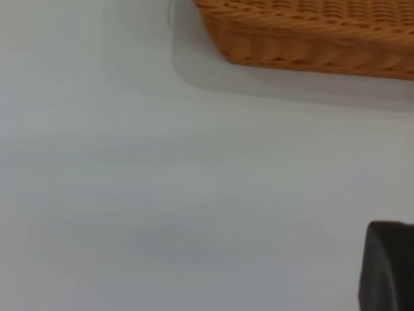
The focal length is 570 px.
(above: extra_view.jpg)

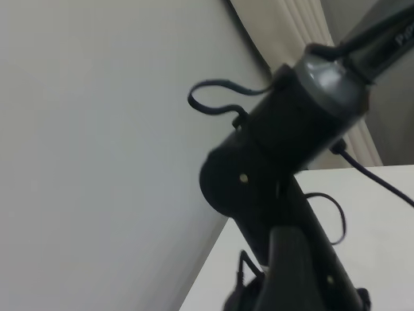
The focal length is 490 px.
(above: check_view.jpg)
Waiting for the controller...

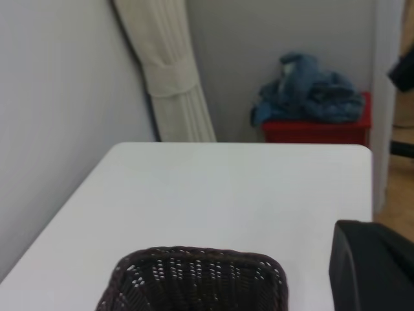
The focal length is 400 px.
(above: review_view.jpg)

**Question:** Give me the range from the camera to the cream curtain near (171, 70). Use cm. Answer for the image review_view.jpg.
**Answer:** 109.5 cm

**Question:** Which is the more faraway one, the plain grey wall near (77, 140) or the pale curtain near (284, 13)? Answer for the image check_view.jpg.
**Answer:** the pale curtain

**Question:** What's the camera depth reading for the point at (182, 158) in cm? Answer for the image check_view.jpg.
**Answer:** 84.7 cm

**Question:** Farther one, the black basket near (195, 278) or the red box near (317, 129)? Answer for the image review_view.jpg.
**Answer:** the red box

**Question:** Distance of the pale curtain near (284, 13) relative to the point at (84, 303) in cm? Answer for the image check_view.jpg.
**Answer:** 63.0 cm

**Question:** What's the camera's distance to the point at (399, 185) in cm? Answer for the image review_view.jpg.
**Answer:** 163.9 cm

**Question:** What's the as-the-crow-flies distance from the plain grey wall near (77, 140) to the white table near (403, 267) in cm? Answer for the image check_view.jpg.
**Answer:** 46.8 cm

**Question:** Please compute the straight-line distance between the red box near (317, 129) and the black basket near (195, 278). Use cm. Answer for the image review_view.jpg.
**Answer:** 78.1 cm

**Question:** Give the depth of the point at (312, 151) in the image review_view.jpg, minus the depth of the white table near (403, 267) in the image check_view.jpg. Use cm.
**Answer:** 16.5 cm

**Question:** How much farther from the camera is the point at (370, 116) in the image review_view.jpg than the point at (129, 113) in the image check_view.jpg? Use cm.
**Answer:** 41.7 cm

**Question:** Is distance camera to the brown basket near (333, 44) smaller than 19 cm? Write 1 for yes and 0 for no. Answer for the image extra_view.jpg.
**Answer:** 0

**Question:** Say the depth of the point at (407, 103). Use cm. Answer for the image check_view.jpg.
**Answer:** 125.5 cm

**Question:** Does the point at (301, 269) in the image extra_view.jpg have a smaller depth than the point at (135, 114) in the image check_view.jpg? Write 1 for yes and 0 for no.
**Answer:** 1

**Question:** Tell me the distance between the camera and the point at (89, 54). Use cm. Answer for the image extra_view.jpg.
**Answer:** 50.1 cm

